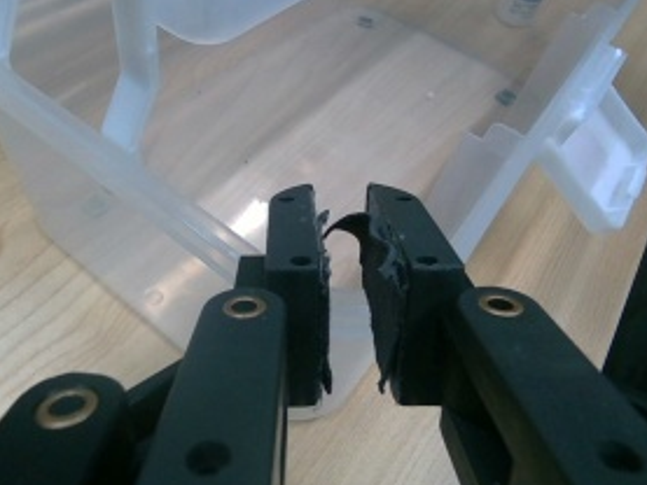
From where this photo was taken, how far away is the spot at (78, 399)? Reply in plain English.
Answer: The depth of the spot at (78, 399) is 6.0 cm.
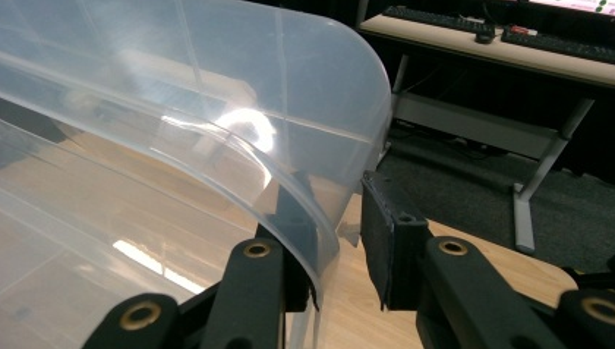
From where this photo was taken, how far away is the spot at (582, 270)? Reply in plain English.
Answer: The depth of the spot at (582, 270) is 129.1 cm.
